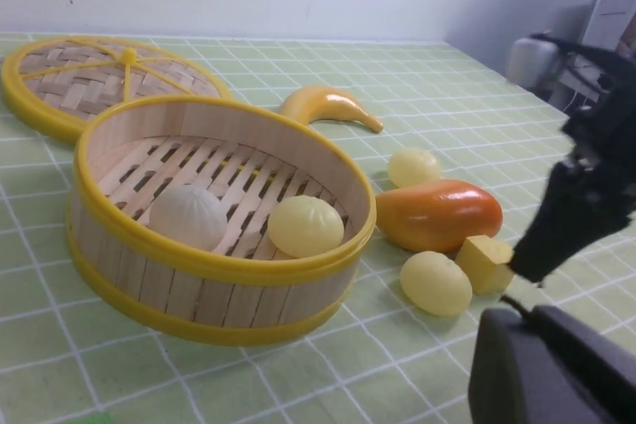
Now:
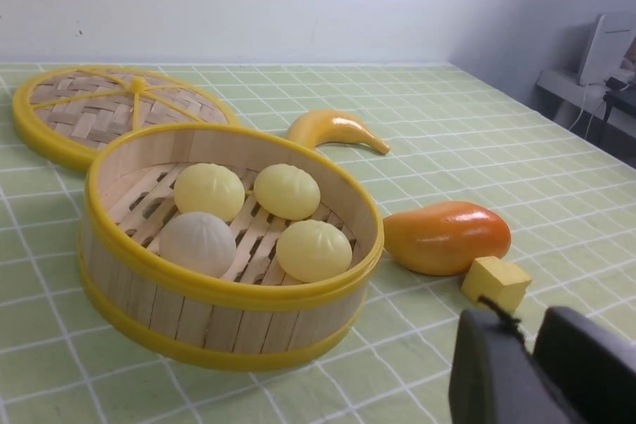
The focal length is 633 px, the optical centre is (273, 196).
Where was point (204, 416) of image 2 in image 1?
[194, 389]
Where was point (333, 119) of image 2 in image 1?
[327, 96]
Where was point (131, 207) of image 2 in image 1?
[121, 179]
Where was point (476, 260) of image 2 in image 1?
[468, 239]
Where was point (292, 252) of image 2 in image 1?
[284, 227]
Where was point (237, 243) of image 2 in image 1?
[229, 218]
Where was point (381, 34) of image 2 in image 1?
[377, 11]
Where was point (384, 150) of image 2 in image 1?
[377, 128]
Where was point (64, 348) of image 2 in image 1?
[52, 320]
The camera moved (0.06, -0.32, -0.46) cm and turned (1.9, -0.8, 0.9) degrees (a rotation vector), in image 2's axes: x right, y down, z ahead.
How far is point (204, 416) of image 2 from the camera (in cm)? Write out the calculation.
Same point in image 1: (194, 389)
Lens distortion: small
With the camera's turn undone = (194, 389) rotated by (-1.9, 0.8, -0.9) degrees = (205, 413)
Parallax in y = 413 - 416 = -3 px, too small to triangulate
Estimated depth ≈ 36.9 cm
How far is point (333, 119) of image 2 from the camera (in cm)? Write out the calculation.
Same point in image 1: (327, 96)
Lens distortion: small
With the camera's turn undone = (327, 96) rotated by (-1.9, 0.8, -0.9) degrees = (334, 116)
Parallax in y = 116 - 119 = -3 px, too small to triangulate
Estimated depth ≈ 69.7 cm
